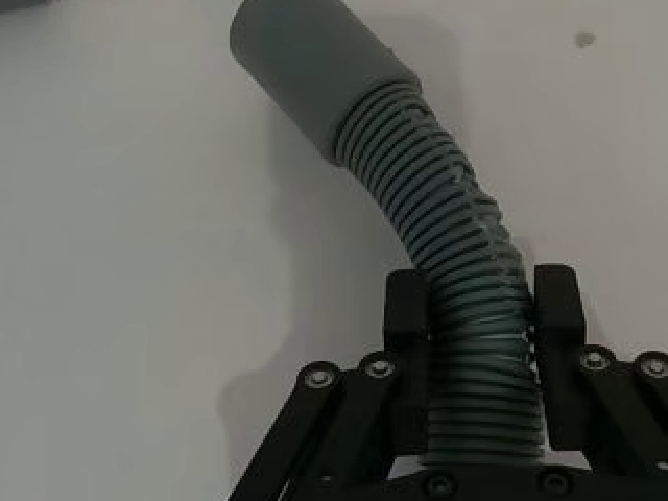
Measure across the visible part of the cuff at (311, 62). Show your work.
Actual size ≈ 2.5 cm
Opposite edges: (273, 98), (359, 19)
Apparent size = √((359 − 273)² + (98 − 19)²) = 117 px
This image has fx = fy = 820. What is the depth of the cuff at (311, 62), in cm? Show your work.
Depth = focal length × actual size ÷ apparent size = 820 × 2.5 ÷ 117 = 17.5 cm
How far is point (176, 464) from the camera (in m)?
0.156
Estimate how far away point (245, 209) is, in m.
0.176
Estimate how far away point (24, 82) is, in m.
0.186
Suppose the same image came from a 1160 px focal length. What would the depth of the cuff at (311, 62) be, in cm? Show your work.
Depth = focal length × actual size ÷ apparent size = 1160 × 2.5 ÷ 117 = 24.8 cm
